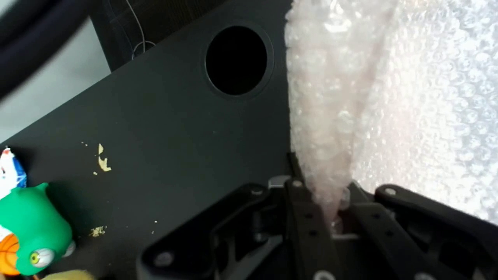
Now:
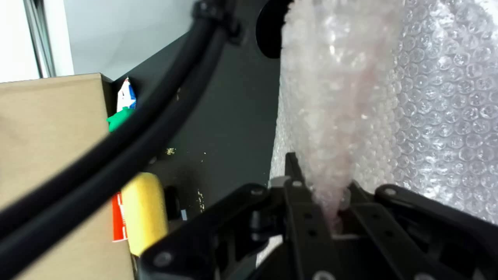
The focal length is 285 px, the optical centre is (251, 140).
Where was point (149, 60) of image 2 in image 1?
[44, 121]
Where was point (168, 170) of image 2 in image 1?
[99, 256]
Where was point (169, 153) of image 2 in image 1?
[95, 234]
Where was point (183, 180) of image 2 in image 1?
[125, 264]
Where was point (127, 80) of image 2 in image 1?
[7, 151]
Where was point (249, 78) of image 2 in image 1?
[205, 121]
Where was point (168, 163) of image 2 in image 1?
[97, 247]
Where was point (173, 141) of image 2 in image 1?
[100, 217]
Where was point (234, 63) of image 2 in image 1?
[181, 107]
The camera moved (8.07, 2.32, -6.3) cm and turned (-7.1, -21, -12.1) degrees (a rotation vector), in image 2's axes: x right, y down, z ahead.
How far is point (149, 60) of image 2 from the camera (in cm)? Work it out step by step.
Same point in image 1: (44, 121)
Lens distortion: small
Without the rotation = (44, 121) rotated by (7.1, 21, 12.1) degrees = (182, 64)
Parallax in x = 182 − 149 = 33 px
Pixels from centre = 182 − 251 = -69 px
Depth = (focal length × move right − pixels from centre × move ahead) ÷ parallax = (285 × 8.07 − (-69) × (-6.3)) ÷ 33 = (2299.95 − 434.7) ÷ 33 = 1865.25 ÷ 33 = 56.5 cm
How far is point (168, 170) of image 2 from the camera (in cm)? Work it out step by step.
Same point in image 1: (99, 256)
Lens distortion: small
Without the rotation = (99, 256) rotated by (7.1, 21, 12.1) degrees = (204, 187)
Parallax in x = 204 − 168 = 36 px
Pixels from centre = 204 − 251 = -47 px
Depth = (focal length × move right − pixels from centre × move ahead) ÷ parallax = (285 × 8.07 − (-47) × (-6.3)) ÷ 36 = (2299.95 − 296.1) ÷ 36 = 2003.85 ÷ 36 = 55.7 cm
